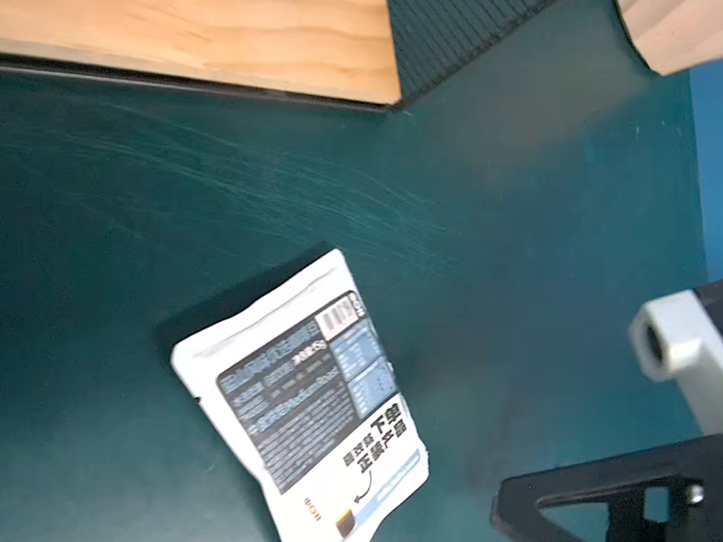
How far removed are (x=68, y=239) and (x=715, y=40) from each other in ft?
1.551

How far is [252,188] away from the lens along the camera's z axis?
0.211 m

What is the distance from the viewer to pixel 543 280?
0.332 meters

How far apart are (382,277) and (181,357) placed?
109 mm

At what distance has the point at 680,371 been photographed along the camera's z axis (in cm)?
21.9

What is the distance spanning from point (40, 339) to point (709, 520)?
228mm

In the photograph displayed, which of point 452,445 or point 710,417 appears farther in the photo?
point 452,445

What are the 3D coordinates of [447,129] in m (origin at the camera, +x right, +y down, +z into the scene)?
(0.049, -0.073, 0.290)

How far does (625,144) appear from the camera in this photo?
425 mm

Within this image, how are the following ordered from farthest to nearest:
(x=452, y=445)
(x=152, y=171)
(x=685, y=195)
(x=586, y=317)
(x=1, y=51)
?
(x=685, y=195) → (x=586, y=317) → (x=452, y=445) → (x=152, y=171) → (x=1, y=51)

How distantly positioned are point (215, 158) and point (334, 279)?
69mm

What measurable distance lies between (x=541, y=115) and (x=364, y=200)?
0.565 feet

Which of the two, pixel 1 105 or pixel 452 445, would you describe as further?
pixel 452 445

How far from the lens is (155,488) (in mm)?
168

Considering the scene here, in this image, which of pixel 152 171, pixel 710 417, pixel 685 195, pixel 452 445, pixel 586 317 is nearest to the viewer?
pixel 152 171

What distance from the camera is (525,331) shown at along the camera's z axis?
314mm

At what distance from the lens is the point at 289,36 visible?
21.5 cm

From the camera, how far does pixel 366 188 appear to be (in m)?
0.249

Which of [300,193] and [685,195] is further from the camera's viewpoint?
[685,195]

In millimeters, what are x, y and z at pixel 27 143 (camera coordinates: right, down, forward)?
(-110, -38, 162)

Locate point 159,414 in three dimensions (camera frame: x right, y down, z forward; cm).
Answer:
(-7.6, 5.1, 17.4)

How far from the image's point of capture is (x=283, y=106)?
225mm

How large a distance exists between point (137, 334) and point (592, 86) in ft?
1.234
